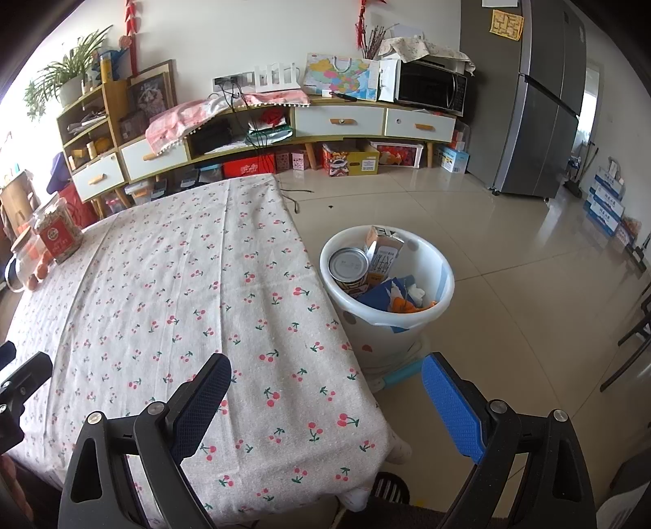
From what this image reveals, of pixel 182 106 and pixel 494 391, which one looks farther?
pixel 182 106

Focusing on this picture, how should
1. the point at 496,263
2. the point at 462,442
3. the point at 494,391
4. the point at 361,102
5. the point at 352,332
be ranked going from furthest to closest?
1. the point at 361,102
2. the point at 496,263
3. the point at 494,391
4. the point at 352,332
5. the point at 462,442

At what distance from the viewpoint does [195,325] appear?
247 millimetres

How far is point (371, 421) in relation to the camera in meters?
0.187

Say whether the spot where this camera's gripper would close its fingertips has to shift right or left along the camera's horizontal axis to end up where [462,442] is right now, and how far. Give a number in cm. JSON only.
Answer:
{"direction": "right", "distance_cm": 4.4}

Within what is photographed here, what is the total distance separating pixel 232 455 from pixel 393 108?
146.1 cm

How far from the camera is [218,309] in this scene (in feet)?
0.856

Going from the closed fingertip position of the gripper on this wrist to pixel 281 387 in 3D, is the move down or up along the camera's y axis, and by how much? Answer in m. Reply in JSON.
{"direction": "down", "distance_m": 0.052}

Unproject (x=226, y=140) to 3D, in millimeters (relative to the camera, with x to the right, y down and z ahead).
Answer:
(-520, -757, 1061)

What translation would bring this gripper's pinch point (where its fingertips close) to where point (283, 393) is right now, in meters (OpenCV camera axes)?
(-0.039, 0.057, 0.073)

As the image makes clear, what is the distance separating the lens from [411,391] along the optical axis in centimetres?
51.1

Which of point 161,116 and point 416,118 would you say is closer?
point 161,116

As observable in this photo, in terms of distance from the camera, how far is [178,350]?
225 millimetres

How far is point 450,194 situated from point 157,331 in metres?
1.370

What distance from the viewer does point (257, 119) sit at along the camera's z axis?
1.058m

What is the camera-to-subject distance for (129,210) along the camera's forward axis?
440 millimetres

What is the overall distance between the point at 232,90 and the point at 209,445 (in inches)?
54.87

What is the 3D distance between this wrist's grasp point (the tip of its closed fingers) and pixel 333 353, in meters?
0.107

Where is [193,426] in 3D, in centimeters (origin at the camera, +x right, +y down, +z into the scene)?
(-4.6, 4.8, 6.8)

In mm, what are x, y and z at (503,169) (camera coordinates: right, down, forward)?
(1039, -689, 1090)

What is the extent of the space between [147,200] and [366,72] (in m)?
1.438

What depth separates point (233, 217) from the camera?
1.261 ft

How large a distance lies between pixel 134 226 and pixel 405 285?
551mm

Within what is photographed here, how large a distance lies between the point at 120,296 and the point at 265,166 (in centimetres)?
114.0

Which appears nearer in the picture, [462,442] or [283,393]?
[462,442]

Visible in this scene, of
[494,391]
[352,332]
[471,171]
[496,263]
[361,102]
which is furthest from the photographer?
[471,171]

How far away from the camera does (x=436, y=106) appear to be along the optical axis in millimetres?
1028
